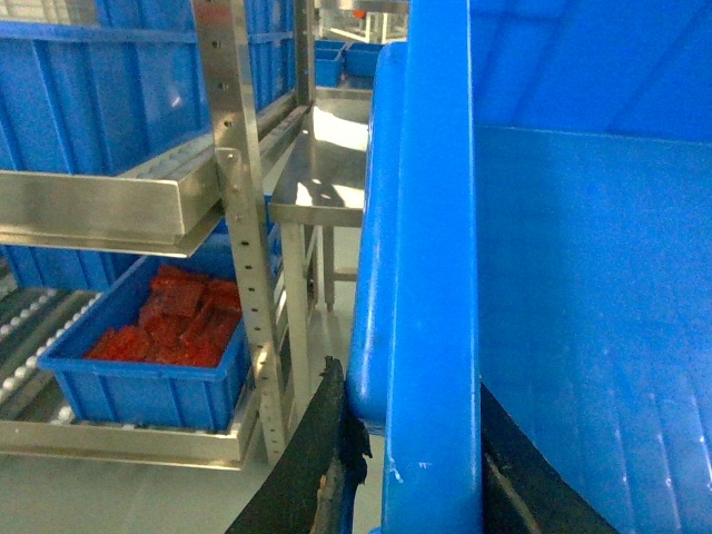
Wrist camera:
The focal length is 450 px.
- Could you estimate how far the point at (488, 426) is from the camera in mm? Answer in a sentence.
- The point at (488, 426) has a depth from the camera of 76 millimeters.
- If I'm looking through this camera, how far away is the point at (613, 437) in mm? Answer in a sentence.
- The z-distance from the camera to the point at (613, 437) is 220 millimeters.
- Distance from the point at (488, 426) to the point at (438, 216) in mm? Answer in a sentence.
- Measured point to point, the point at (438, 216) and the point at (488, 426) are 38 millimeters apart.
- Based on this photo, what's the distance between the point at (11, 81) and the point at (547, 216) in mm? Answer in a sentence.
- Measured in 3D, the distance from the point at (11, 81) to the point at (547, 216) is 551 millimeters.
- Is the distance from the camera to the point at (11, 81) smaller than the distance from the camera to the point at (438, 216)? True or false?
- false
